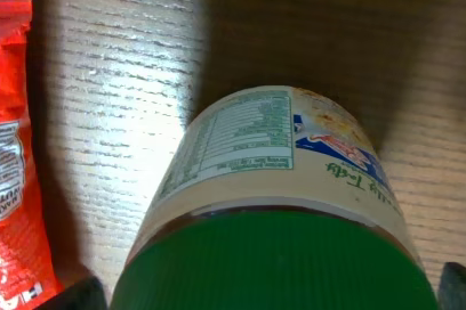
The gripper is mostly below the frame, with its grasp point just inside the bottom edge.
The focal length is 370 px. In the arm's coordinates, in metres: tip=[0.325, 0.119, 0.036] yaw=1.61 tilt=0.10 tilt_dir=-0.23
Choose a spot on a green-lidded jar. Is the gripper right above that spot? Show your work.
Green-lidded jar: at (272, 284)
Going straight down, the gripper lands at: (266, 195)
Error right in the image ~ 0.002 m
Error up in the image ~ 0.037 m, ignoring height (the point only appears below the landing spot because of the viewpoint)
Image right, in the arm's axes = (cos(yaw), sin(yaw)) = (cos(1.61), sin(1.61)) = (-0.039, 0.999)
Image up, in the arm's axes = (-sin(yaw), cos(yaw)) = (-0.999, -0.039)
Move = error right * image right + error up * image up = 0.002 * (-0.039, 0.999) + 0.037 * (-0.999, -0.039) = (-0.037, 0.001) m
Goal = tip + move = (0.325, 0.119) + (-0.037, 0.001) = (0.288, 0.120) m
Length of the move = sqrt((-0.037)**2 + 0.001**2) = 0.037 m
Lined up (within 0.02 m)? 0.037 >= 0.02, so no
